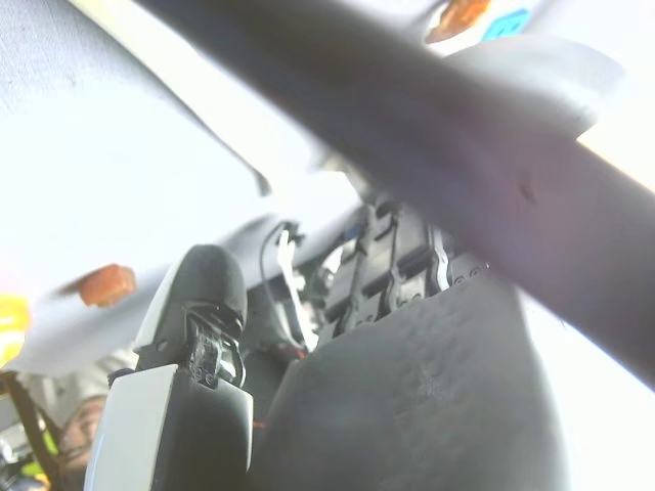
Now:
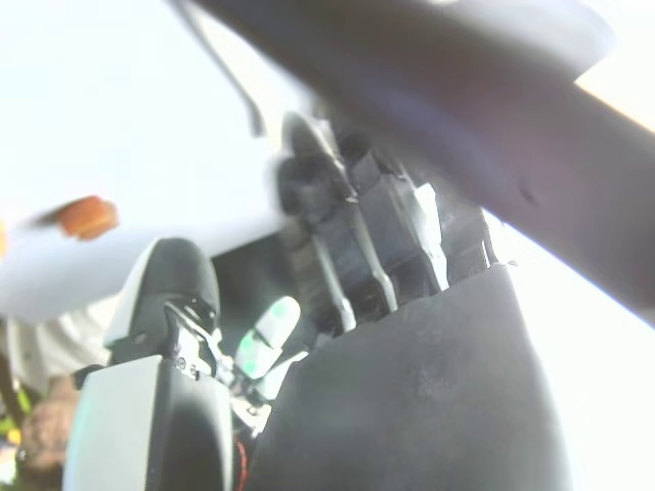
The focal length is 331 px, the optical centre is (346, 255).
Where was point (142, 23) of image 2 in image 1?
[149, 124]
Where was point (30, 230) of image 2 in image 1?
[53, 300]
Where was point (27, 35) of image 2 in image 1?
[43, 149]
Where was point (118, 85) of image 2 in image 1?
[129, 175]
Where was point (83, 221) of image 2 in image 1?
[101, 290]
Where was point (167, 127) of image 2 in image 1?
[177, 201]
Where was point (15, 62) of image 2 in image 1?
[34, 171]
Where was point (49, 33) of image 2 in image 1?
[64, 144]
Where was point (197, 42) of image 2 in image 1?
[200, 131]
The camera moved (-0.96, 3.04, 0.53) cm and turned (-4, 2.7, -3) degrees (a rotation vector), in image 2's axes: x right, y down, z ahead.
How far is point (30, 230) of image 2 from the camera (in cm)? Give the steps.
In image 1: (53, 300)
Lens distortion: too large to triangulate
Estimated depth ≈ 30.0 cm
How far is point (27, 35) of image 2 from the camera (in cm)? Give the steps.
In image 1: (43, 149)
Lens distortion: too large to triangulate
Estimated depth ≈ 15.2 cm
